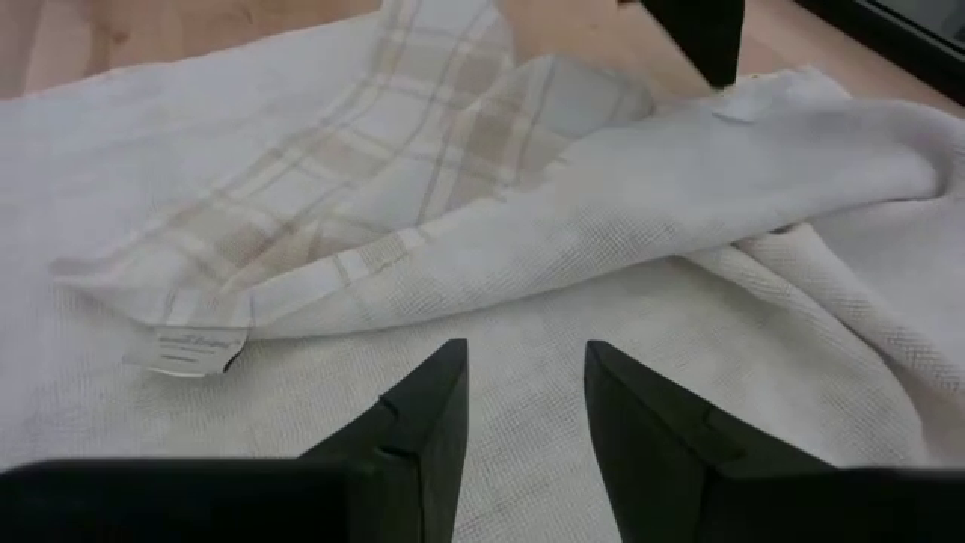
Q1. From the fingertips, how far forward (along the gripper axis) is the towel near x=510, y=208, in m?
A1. 0.114 meters

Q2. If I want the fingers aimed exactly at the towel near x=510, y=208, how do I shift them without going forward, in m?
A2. 0.000 meters to the left; 0.008 meters up

